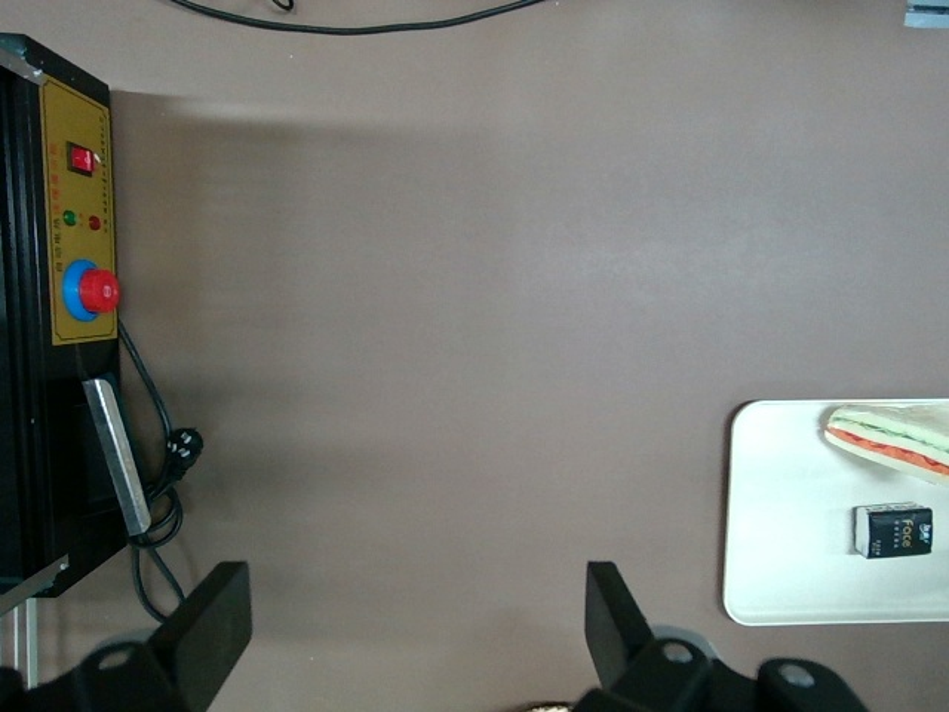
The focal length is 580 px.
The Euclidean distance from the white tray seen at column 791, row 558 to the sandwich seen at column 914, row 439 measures 18.6 cm.
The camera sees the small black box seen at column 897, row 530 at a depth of 59.7 cm.
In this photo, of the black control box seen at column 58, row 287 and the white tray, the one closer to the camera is the black control box.
